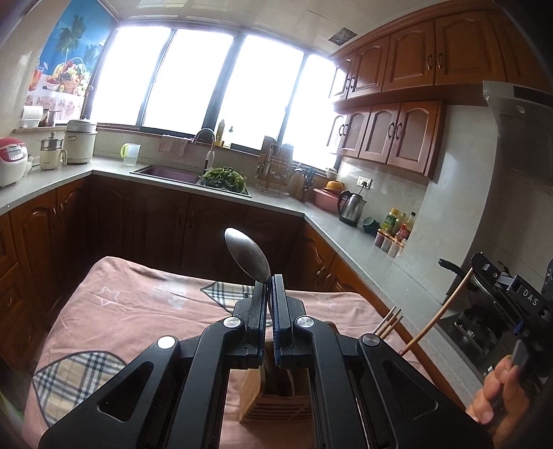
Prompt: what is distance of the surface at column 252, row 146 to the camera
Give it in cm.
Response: Roughly 183.3 centimetres.

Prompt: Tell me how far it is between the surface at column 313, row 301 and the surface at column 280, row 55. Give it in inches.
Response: Roughly 82.9 inches.

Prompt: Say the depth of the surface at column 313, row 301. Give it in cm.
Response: Roughly 56.5 centimetres.

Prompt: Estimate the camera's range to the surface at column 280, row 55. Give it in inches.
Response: Roughly 61.4 inches.

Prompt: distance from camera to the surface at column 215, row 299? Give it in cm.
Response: Roughly 46.5 centimetres.

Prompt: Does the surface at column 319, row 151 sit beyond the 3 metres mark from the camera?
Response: No.

